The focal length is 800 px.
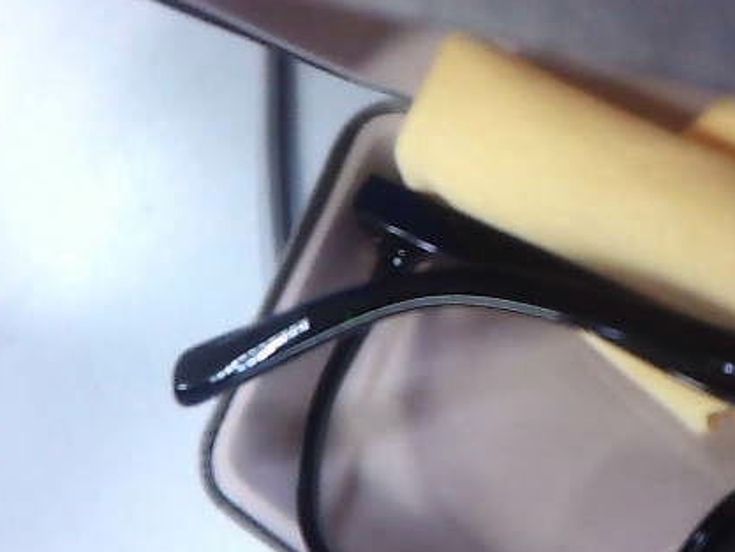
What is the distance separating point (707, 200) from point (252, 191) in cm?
9.7

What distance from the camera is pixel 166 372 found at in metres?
0.16

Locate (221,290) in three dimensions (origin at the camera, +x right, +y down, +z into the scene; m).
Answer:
(-0.027, 0.003, 0.154)

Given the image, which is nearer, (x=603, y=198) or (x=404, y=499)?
(x=603, y=198)

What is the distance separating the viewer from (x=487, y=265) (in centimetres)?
9.6

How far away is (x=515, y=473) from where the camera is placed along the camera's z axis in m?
0.11

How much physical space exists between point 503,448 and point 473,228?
3.4 cm

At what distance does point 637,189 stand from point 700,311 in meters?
0.01

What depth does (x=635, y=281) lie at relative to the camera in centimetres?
8.0

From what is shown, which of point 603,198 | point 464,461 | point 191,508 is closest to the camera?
point 603,198

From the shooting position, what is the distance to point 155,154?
0.567 ft

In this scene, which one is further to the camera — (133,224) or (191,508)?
(133,224)

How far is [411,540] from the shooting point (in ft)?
0.38

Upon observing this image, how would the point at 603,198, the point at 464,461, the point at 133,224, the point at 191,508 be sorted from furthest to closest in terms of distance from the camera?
the point at 133,224 → the point at 191,508 → the point at 464,461 → the point at 603,198

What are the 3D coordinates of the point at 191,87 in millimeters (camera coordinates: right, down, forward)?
(-35, -38, 170)

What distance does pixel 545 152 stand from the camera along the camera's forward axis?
83mm

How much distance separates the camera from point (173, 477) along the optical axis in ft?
0.50

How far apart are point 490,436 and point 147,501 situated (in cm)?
7.6

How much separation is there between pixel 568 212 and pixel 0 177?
0.17 metres

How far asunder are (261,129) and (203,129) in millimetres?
16

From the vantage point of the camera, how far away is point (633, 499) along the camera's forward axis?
99mm

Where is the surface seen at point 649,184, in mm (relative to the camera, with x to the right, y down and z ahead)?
(27, -9, 77)

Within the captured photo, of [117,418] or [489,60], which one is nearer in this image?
[489,60]
